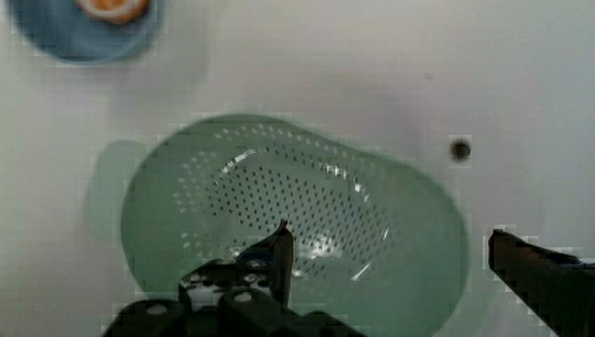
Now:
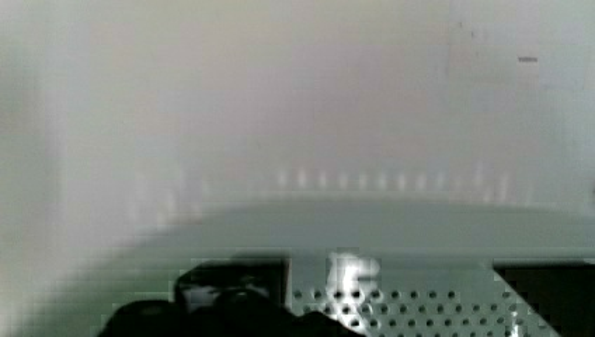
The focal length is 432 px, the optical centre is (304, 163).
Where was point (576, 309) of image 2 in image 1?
on the gripper
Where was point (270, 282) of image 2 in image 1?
on the gripper
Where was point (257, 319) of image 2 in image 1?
on the gripper
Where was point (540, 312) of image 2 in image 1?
on the gripper
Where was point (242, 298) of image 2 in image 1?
on the gripper
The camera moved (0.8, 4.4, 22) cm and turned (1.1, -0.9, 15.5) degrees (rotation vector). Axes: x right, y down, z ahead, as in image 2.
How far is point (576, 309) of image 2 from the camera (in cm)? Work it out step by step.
Match in image 1: it moves with the camera, so can't triangulate
Estimated depth ≈ 11.9 cm
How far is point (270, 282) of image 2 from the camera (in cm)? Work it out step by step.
Match in image 1: it moves with the camera, so can't triangulate
Estimated depth ≈ 11.6 cm
